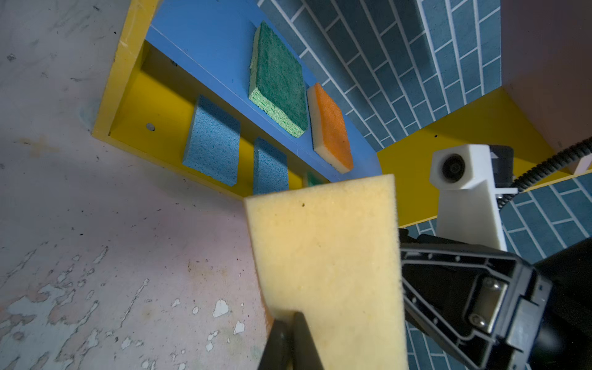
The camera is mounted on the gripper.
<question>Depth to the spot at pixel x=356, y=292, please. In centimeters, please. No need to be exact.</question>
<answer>9</answer>
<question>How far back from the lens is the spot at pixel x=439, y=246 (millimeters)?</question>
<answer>125</answer>
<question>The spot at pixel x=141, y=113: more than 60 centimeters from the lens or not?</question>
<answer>nope</answer>
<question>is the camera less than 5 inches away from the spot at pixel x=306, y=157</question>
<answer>nope</answer>
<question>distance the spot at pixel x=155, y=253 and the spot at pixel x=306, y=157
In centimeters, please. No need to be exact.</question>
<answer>20</answer>
